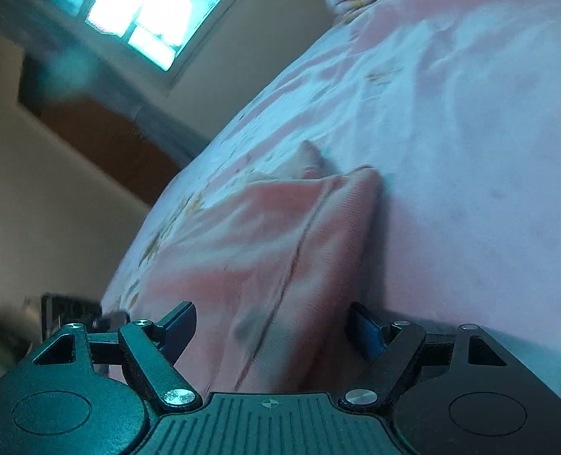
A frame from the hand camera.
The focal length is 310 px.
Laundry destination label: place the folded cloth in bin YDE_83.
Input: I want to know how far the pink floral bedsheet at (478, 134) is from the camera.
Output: 0.4 ft.
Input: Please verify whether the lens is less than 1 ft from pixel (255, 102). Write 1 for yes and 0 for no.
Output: 0
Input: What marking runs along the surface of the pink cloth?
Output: A visible seam line runs along the pink cloth.
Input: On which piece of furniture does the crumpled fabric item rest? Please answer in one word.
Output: Bed
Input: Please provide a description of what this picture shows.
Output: A black gripper is positioned before a crumpled pink cloth lying on a bed covered with a pale patterned sheet, with a bright window in the background.
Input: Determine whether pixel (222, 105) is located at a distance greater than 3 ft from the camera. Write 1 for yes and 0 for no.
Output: 1
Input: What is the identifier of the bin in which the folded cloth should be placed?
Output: The folded cloth should be placed in bin YDE_83.
